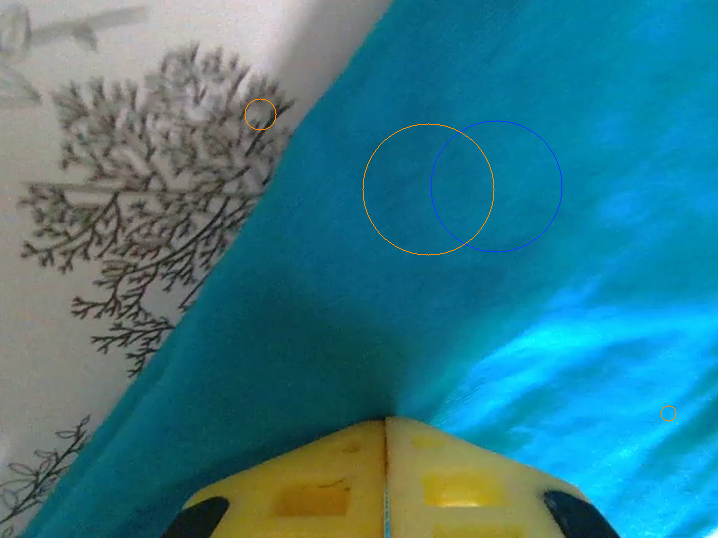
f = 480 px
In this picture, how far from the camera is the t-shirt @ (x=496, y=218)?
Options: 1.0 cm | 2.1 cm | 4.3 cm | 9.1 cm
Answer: 9.1 cm
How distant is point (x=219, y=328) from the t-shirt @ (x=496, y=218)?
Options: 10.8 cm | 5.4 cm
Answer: 5.4 cm
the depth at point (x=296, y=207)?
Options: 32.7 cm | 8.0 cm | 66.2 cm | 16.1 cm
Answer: 8.0 cm
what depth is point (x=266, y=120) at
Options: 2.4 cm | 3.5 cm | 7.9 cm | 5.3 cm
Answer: 7.9 cm
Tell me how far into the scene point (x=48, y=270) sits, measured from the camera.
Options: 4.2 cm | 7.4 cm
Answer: 7.4 cm
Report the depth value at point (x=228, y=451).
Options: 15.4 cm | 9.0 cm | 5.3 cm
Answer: 9.0 cm
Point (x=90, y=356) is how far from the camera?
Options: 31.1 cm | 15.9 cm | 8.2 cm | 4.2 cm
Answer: 8.2 cm
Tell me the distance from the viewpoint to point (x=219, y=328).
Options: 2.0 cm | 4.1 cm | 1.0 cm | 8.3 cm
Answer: 8.3 cm
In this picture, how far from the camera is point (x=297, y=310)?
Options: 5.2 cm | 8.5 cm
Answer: 8.5 cm
